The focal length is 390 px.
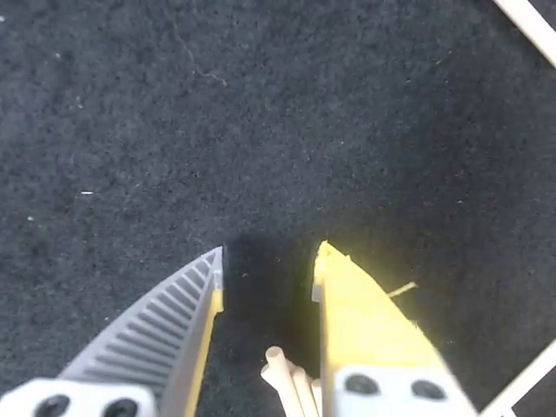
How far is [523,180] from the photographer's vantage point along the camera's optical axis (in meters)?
0.132

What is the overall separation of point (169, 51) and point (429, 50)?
7.6 centimetres

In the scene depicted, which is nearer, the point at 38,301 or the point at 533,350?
the point at 38,301

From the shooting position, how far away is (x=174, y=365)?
8.2 cm

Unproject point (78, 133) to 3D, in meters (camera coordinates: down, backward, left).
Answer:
(-0.020, -0.114, 0.054)

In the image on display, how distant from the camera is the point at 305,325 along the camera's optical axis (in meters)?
0.137

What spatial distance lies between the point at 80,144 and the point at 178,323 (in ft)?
0.197

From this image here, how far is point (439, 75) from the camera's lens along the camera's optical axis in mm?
121

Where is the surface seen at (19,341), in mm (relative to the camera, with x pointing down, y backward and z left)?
(45, -129, 81)

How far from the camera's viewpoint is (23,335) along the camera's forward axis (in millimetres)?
128

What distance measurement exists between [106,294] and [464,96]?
12.9 cm

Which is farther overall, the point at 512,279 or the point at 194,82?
the point at 512,279

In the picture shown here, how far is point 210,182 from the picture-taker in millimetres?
122

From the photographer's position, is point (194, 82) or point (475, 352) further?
point (475, 352)

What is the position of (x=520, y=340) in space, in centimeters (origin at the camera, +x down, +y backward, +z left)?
(5.1, -14.9, -9.5)

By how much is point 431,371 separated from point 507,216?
80mm

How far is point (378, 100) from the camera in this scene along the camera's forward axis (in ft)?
0.396

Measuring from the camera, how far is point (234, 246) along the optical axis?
12.8 centimetres

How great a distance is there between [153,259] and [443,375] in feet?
0.286

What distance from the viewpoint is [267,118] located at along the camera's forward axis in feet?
0.389
